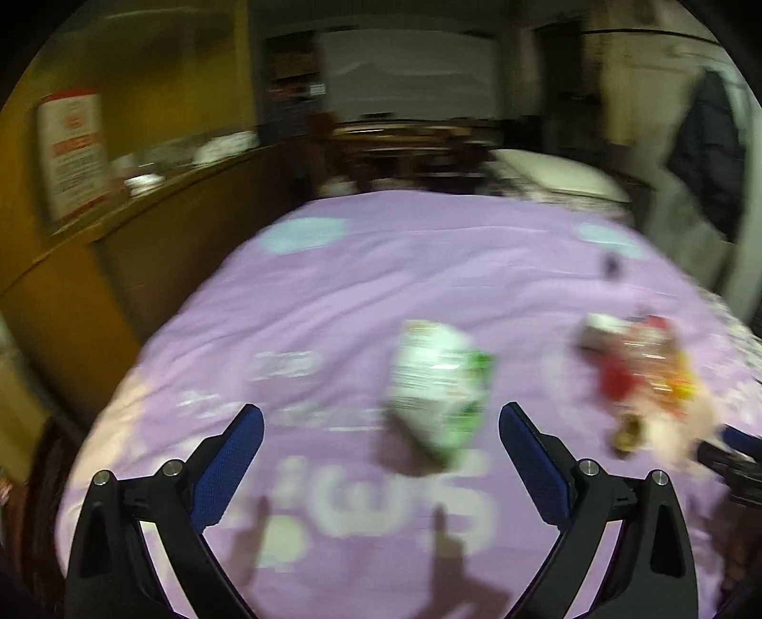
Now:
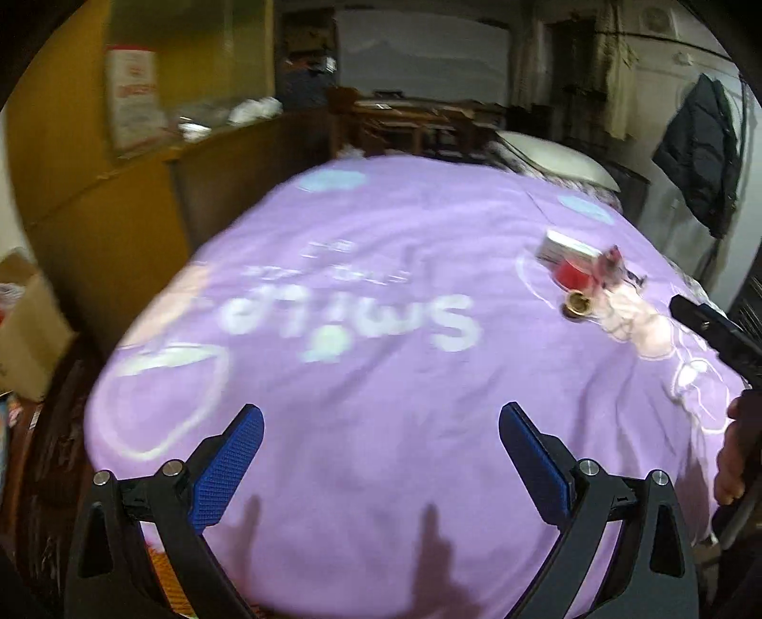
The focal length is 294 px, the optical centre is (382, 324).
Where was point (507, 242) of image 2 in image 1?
[534, 327]
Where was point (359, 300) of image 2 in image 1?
[320, 475]
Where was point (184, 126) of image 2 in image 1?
[131, 182]
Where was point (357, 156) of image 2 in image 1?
[341, 192]
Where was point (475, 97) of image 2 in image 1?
[466, 113]
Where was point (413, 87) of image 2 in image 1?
[402, 107]
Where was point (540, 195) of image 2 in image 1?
[555, 229]
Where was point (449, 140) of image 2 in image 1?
[443, 161]
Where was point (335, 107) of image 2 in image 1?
[317, 136]
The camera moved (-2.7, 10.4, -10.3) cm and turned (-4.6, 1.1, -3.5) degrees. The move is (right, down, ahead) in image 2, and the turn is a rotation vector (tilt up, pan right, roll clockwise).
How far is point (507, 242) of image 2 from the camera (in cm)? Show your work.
In image 1: (534, 327)
Lens distortion: too large to triangulate
Estimated depth ≈ 36.9 cm
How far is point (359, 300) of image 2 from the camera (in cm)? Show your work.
In image 1: (320, 475)
Lens distortion: too large to triangulate
Estimated depth ≈ 27.9 cm
